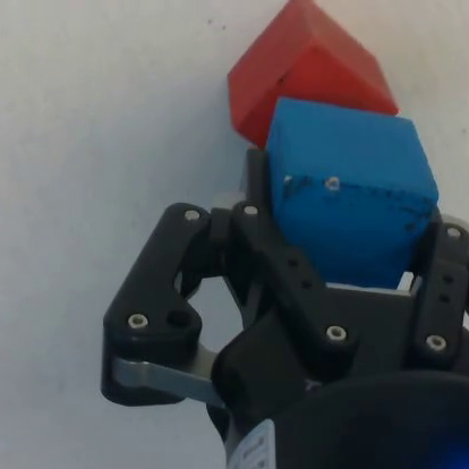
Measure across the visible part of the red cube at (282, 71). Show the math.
Real size ≈ 6.4 cm
Endpoints: (228, 84), (369, 51)
Size in the image = √((369 − 228)² + (84 − 51)²) = 145 px
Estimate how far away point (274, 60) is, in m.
0.278
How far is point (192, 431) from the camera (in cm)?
50.2
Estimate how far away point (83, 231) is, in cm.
37.4
